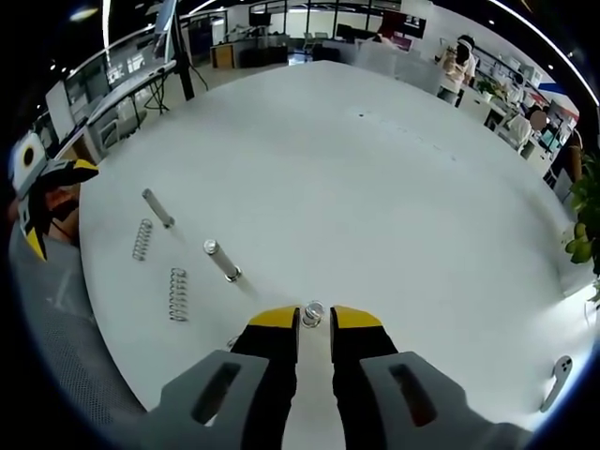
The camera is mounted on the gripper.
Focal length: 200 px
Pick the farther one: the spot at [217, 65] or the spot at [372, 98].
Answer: the spot at [217, 65]
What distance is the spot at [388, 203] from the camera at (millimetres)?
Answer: 236 mm
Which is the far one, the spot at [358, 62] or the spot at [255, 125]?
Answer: the spot at [358, 62]
